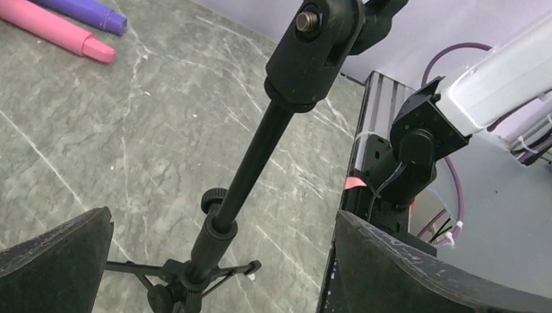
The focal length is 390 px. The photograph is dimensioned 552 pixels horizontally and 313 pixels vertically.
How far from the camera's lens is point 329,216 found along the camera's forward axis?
467mm

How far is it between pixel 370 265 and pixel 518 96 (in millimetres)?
329

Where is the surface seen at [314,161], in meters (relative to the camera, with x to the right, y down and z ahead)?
(0.050, 0.008, 0.519)

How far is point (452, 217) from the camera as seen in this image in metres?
0.544

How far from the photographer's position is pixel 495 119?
38.8 cm

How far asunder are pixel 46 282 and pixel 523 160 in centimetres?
79.1

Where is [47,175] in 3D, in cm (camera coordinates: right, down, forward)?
(-22.5, 1.8, 35.9)

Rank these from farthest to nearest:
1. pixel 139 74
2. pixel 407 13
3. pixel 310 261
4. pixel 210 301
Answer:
pixel 407 13 → pixel 139 74 → pixel 310 261 → pixel 210 301

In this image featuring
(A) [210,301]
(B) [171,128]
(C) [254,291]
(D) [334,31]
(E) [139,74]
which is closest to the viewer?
(D) [334,31]

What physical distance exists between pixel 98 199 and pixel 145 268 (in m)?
0.090

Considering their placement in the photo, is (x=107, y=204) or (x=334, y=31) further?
(x=107, y=204)

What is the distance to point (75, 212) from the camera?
34.7 cm

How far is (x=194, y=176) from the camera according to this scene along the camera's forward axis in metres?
0.428

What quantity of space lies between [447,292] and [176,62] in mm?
527

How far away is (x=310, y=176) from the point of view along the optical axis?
499 mm

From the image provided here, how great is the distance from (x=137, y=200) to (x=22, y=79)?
8.17 inches

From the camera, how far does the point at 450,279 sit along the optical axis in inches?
3.38

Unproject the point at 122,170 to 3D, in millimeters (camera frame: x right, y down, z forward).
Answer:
(-163, 15, 396)

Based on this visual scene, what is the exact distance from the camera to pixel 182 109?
48.8cm

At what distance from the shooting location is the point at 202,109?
0.503 meters

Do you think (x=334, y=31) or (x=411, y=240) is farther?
(x=411, y=240)

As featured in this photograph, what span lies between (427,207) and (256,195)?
0.249 meters

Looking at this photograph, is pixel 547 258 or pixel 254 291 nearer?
pixel 254 291
